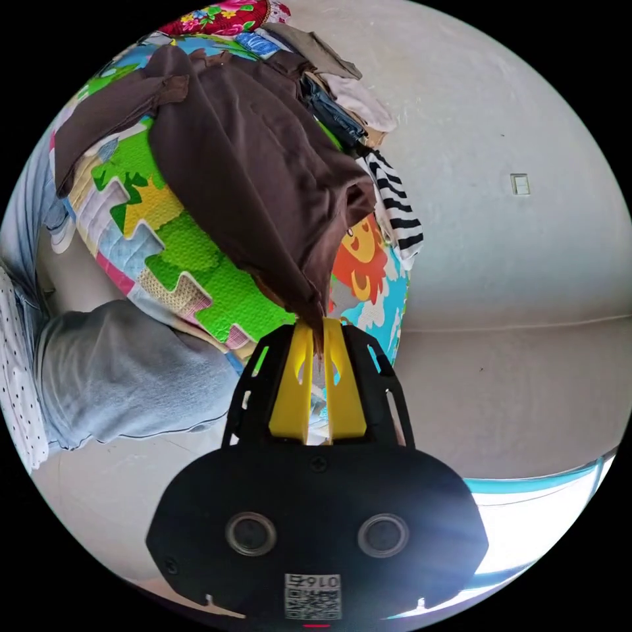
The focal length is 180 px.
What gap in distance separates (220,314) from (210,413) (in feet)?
0.476

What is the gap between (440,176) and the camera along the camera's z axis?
0.658 metres

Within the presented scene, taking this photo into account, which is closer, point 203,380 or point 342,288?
point 203,380

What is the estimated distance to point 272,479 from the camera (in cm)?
4.0

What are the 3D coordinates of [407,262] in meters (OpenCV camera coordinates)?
(0.380, -0.243, 0.699)

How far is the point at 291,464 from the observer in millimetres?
44

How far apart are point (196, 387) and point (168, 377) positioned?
40 millimetres

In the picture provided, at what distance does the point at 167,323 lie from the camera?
0.218 metres

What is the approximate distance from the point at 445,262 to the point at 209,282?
1378mm

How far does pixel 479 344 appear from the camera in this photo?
1247 millimetres

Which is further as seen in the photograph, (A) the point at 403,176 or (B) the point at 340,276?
(A) the point at 403,176

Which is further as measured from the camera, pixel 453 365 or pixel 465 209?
pixel 453 365

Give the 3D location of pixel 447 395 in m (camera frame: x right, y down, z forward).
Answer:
(1.080, 0.618, 1.236)

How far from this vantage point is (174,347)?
204mm

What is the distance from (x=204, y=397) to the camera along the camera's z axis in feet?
0.692

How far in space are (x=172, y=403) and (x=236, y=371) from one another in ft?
0.350

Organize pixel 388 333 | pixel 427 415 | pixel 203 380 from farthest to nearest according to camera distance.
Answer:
1. pixel 427 415
2. pixel 388 333
3. pixel 203 380

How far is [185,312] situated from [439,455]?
170.2 centimetres

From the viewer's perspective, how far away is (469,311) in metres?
1.238

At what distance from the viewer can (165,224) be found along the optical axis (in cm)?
16.3

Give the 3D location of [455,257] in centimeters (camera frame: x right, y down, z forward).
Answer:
(92.7, -42.3, 98.8)

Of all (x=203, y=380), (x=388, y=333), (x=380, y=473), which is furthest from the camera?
(x=388, y=333)

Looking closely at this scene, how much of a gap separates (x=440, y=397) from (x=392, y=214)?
4.781 ft
